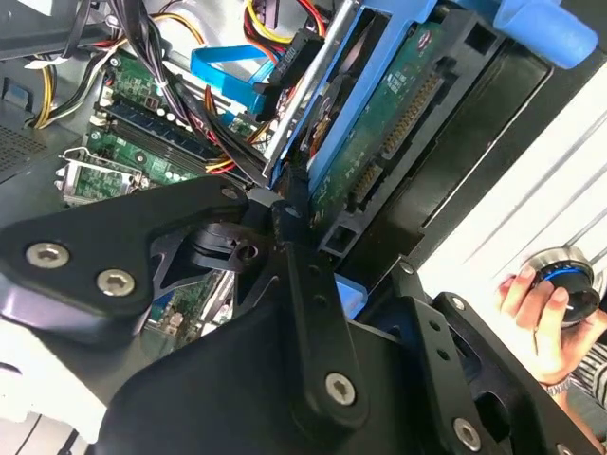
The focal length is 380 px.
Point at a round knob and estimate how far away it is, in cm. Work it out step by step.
Location: (561, 274)
Edge pixels: (545, 249), (587, 315)
Apparent size = √((587 - 545)² + (315 - 249)²) = 78 px
Actual size ≈ 7.7 cm
Distance = focal length · actual size / apparent size = 380 · 7.7 / 78 = 37.5 cm
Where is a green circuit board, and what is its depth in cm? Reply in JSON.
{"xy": [390, 105], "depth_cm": 10.3}
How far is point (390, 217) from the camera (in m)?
0.11
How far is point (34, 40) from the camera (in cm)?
21.5
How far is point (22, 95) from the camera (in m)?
0.34
